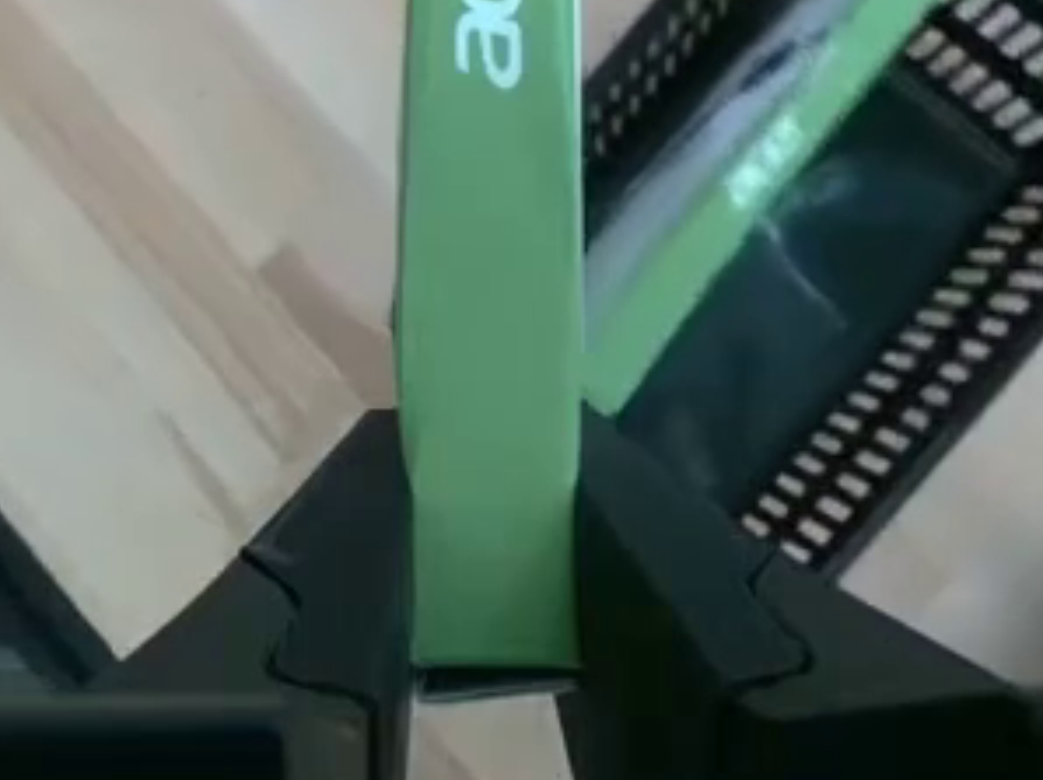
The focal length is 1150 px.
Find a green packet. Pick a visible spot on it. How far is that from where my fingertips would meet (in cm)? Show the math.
Where the fingertips would meet: pixel (499, 481), depth ≈ 10.9 cm
Green packet: pixel (488, 120), depth ≈ 10.0 cm
Forward = object depth - fingertip depth = 10.0 - 10.9 = -0.9 cm
Right of the fingertips ≈ -0.2 cm
Down from the fingertips ≈ -3.3 cm
Distance = sqrt(forward^2 + right^2 + down^2) = sqrt((-0.9)^2 + (-0.2)^2 + (-3.3)^2) = 3.4 cm
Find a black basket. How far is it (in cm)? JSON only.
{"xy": [1027, 92], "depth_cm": 27.5}
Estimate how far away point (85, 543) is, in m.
0.311
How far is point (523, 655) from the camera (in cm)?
8.7
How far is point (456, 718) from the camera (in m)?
0.301
